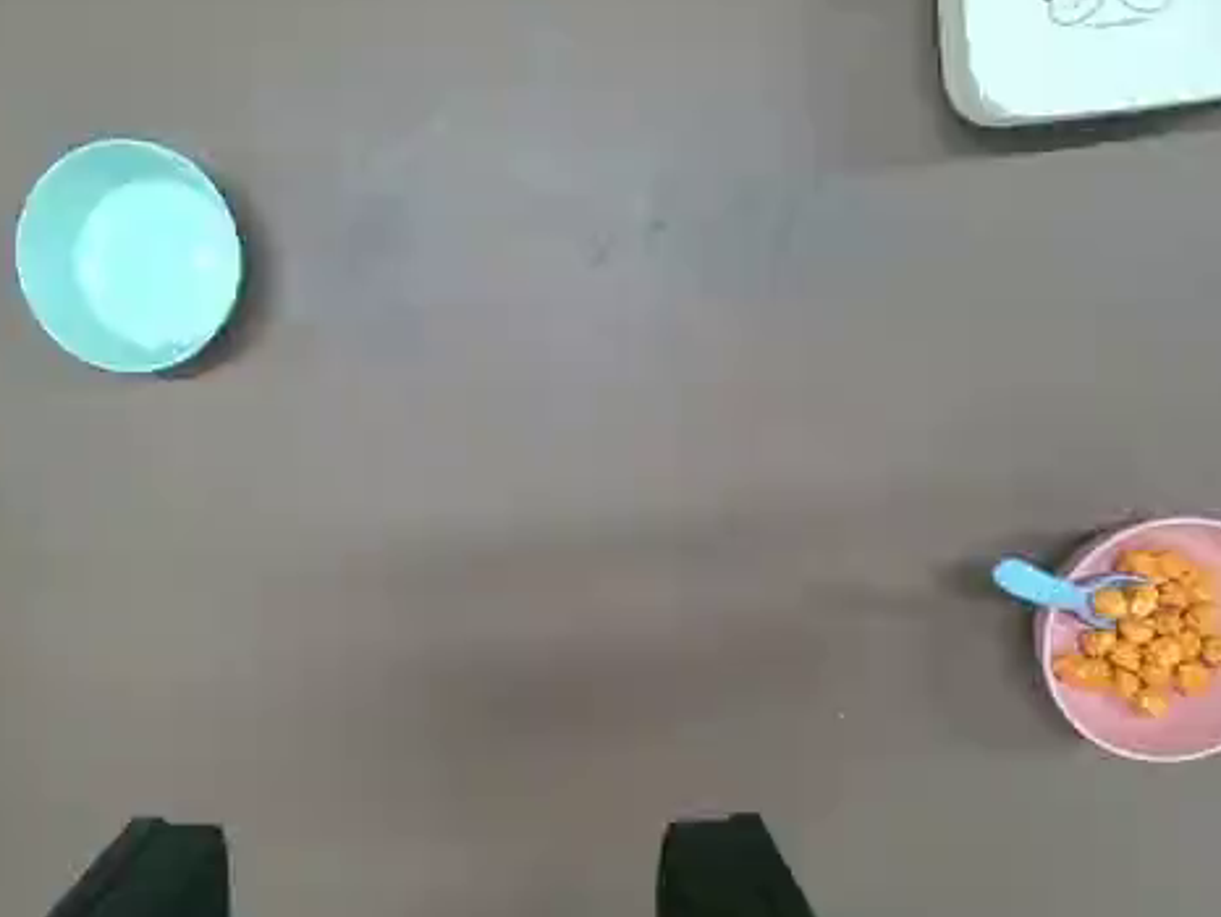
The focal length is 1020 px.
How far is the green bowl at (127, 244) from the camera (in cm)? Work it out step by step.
True size ~ 12.2 cm
Edges: (129, 140), (129, 370)
Size in the image = 370 - 140 = 230 px
Distance = focal length * true size / size in the image = 1020 * 12.2 / 230 = 54.1 cm
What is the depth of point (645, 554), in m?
0.592
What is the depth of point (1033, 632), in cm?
59.2
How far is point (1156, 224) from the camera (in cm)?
55.1
